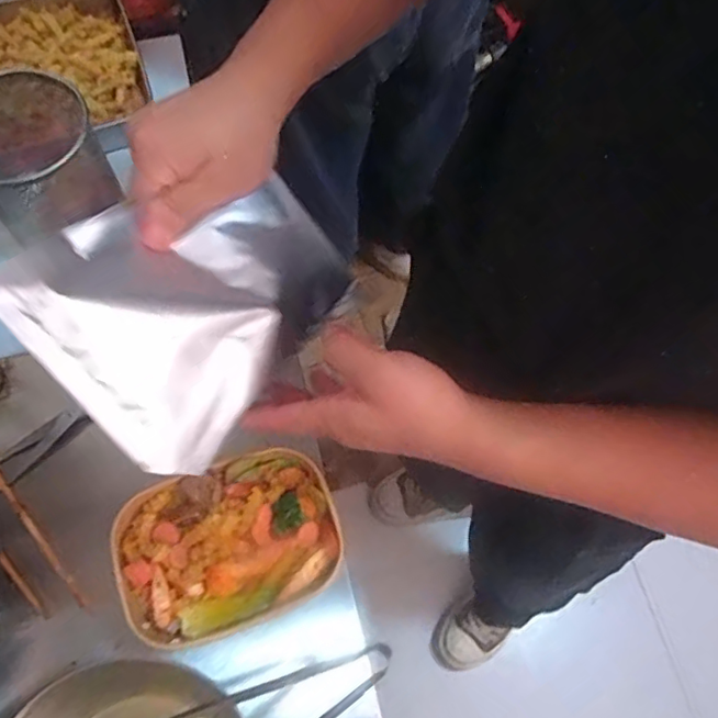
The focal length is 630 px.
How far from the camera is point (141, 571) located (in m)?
0.462

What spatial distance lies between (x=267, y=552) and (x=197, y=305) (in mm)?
204

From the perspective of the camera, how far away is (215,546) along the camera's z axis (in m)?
0.466

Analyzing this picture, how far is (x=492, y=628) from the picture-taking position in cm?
116.5

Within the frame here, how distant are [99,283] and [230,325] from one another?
2.97 inches

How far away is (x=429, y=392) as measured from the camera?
347mm

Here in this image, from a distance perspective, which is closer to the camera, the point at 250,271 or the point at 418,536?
the point at 250,271

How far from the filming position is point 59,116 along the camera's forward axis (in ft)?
2.458

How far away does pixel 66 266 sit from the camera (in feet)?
1.107

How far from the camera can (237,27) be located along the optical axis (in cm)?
97.8

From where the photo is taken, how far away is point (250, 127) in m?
0.386

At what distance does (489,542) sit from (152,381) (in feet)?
1.881

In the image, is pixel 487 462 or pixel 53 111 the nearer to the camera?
pixel 487 462

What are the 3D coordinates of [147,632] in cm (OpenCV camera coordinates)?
(-15.5, 20.1, 45.4)

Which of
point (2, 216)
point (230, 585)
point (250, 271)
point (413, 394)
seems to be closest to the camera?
point (413, 394)

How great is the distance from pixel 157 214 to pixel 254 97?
9.2cm

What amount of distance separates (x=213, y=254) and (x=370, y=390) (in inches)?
5.25

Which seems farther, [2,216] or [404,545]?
[404,545]

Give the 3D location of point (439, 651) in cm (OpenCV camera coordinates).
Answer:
(15.2, 55.3, 117.2)

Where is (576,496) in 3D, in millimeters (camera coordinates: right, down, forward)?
(120, 76, 345)

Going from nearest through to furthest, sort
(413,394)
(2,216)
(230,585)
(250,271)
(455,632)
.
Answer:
1. (413,394)
2. (250,271)
3. (230,585)
4. (2,216)
5. (455,632)

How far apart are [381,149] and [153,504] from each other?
0.760 meters

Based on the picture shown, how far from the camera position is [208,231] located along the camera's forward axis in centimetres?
39.7
